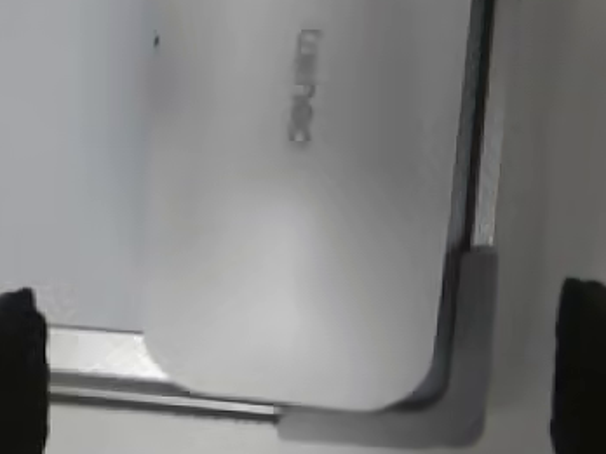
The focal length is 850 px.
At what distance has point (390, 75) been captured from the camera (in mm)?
175

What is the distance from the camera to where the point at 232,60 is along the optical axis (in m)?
0.178

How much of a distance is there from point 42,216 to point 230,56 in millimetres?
70

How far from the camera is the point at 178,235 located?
187mm

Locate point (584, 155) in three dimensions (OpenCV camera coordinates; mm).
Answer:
(68, -17, 205)

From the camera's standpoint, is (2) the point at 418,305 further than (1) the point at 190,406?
No

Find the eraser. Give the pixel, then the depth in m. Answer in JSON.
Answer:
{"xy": [312, 94], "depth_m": 0.178}

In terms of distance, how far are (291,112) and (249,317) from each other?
4.5 centimetres

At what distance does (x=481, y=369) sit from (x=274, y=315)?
52mm

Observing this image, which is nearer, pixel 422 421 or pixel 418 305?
pixel 418 305

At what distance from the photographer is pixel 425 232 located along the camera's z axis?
18.0 centimetres

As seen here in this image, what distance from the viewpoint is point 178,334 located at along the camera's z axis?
18.8 cm

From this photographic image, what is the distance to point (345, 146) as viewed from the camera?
180 mm

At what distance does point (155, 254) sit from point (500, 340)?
89 millimetres

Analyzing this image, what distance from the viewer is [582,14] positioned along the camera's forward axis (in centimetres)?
20.0

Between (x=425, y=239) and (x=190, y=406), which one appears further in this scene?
(x=190, y=406)

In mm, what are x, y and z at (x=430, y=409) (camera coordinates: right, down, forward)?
(31, 43, 208)

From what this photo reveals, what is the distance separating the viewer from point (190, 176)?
18.4 cm
